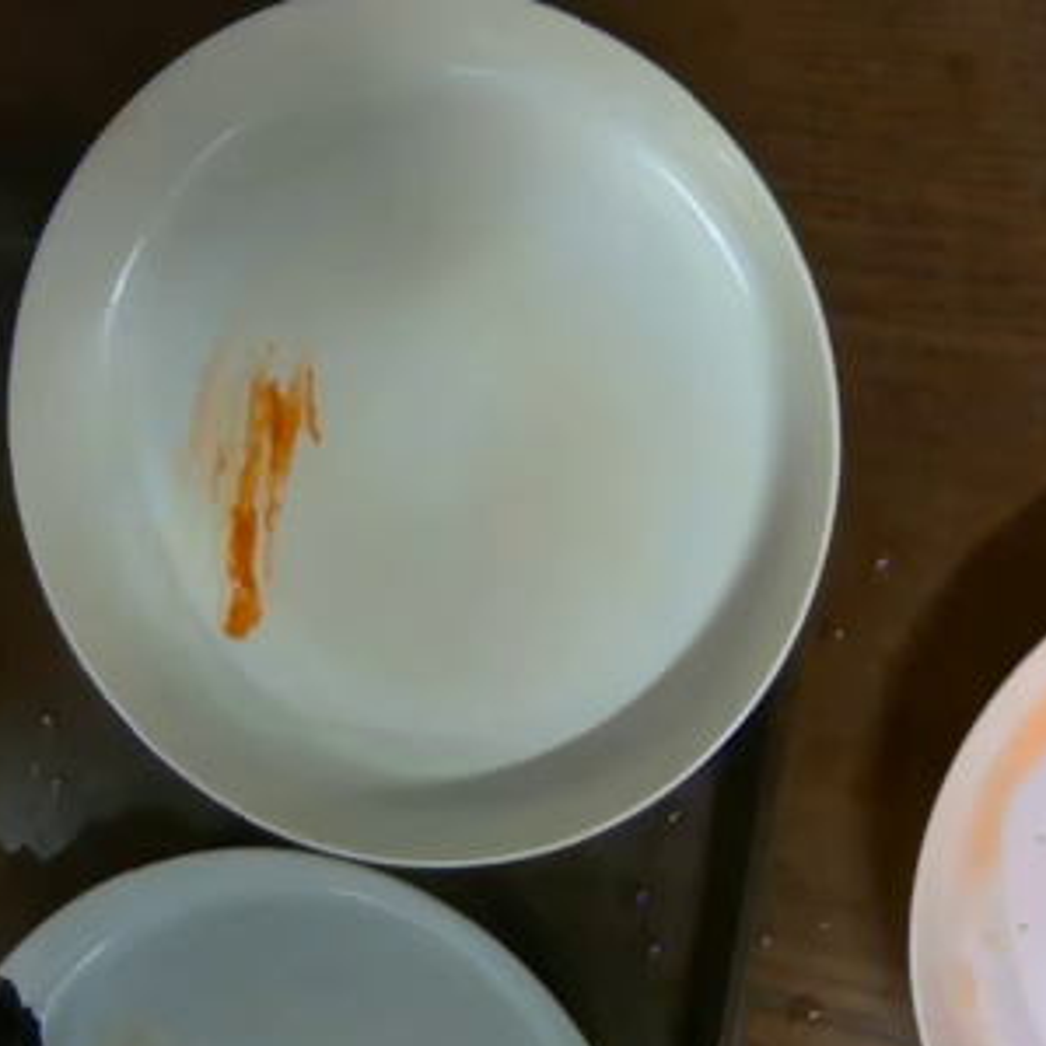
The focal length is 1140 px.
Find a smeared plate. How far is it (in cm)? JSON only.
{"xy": [421, 348], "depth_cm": 25.8}
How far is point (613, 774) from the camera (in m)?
0.261
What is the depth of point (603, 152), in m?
0.238
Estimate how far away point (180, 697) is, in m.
0.274
